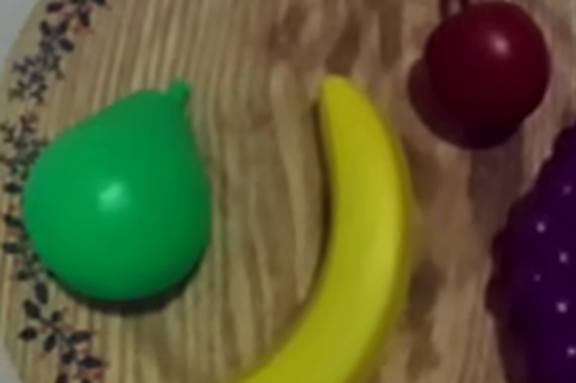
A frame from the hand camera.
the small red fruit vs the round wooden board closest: the small red fruit
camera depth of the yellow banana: 10 in
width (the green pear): 3 in
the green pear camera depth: 10 in
